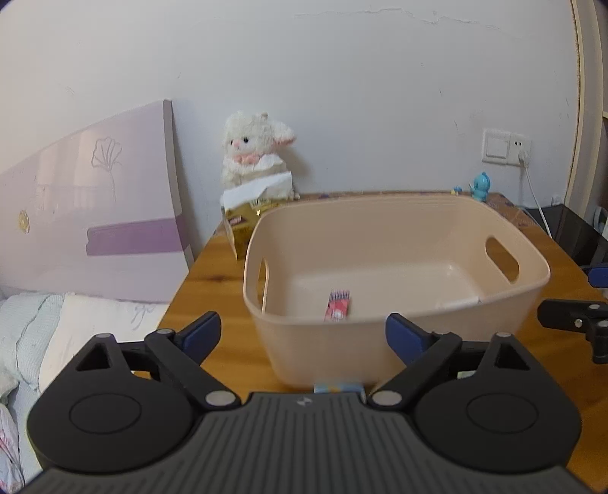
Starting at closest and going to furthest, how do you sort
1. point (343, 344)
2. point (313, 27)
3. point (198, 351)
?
point (198, 351) → point (343, 344) → point (313, 27)

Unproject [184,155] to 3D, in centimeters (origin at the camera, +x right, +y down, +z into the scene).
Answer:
(-31.2, -24.1, 66.5)

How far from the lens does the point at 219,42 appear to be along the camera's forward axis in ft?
1.679

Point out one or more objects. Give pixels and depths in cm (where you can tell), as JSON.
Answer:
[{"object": "white plush lamb", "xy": [255, 146], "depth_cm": 54.6}, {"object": "small red packet", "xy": [337, 305], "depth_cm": 35.6}, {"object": "thin white stick", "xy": [458, 303]}, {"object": "beige plastic basket", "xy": [329, 348], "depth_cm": 20.7}, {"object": "wooden table", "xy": [213, 266], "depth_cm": 47.2}, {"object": "gold tissue box", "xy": [247, 224]}]

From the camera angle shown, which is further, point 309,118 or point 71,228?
point 71,228

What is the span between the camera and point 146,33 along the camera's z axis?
0.482 m

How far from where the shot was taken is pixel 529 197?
0.655m

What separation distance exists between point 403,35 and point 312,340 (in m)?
0.661

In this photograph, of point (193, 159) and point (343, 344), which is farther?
point (193, 159)

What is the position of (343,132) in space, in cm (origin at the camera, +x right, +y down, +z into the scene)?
(9.2, -27.1, 62.3)

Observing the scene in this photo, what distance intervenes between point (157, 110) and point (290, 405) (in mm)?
721

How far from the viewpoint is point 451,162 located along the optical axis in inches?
25.07

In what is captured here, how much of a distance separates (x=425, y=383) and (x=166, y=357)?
0.251 feet

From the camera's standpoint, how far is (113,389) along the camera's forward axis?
2.12 inches

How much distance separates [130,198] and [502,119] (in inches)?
39.52

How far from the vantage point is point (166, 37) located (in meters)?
0.495

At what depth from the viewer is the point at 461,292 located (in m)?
0.356

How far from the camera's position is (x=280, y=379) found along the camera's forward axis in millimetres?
263
